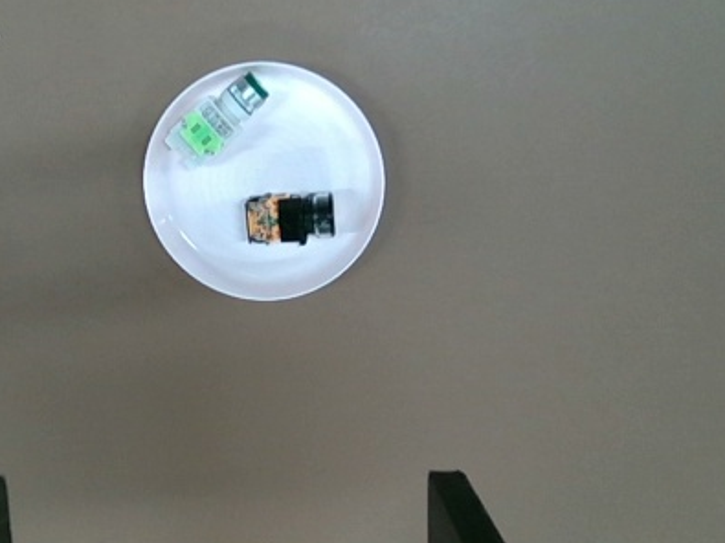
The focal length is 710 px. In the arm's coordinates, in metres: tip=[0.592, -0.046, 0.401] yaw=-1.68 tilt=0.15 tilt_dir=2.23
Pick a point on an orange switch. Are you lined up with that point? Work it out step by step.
Orange switch: at (290, 219)
Where the gripper would land: (300, 195)
Gap right in the picture ≈ -0.006 m
Gap up in the picture ≈ -0.016 m
Picture right, in the arm's axes = (cos(yaw), sin(yaw)) = (cos(-1.68), sin(-1.68)) = (-0.109, -0.994)
Picture up, in the arm's axes = (-sin(yaw), cos(yaw)) = (0.994, -0.109)
Move = gap right · picture right + gap up · picture up = -0.006 · (-0.109, -0.994) + (-0.016) · (0.994, -0.109) = (-0.015, 0.008) m
Target = tip + move = (0.592, -0.046) + (-0.015, 0.008) = (0.577, -0.038) m
Distance to move = √((-0.015)² + 0.008²) = 0.017 m
Lined up (within 0.02 m)? 0.017 < 0.02, so yes
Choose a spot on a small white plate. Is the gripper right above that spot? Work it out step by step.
Small white plate: at (223, 255)
Where the gripper would land: (300, 195)
Gap right in the picture ≈ -0.063 m
Gap up in the picture ≈ -0.052 m
Picture right, in the arm's axes = (cos(yaw), sin(yaw)) = (cos(-1.68), sin(-1.68)) = (-0.109, -0.994)
Picture up, in the arm's axes = (-sin(yaw), cos(yaw)) = (0.994, -0.109)
Move = gap right · picture right + gap up · picture up = -0.063 · (-0.109, -0.994) + (-0.052) · (0.994, -0.109) = (-0.045, 0.068) m
Target = tip + move = (0.592, -0.046) + (-0.045, 0.068) = (0.547, 0.022) m
Distance to move = √((-0.045)² + 0.068²) = 0.082 m
Lined up (within 0.02 m)? 0.082 ≥ 0.02, so no
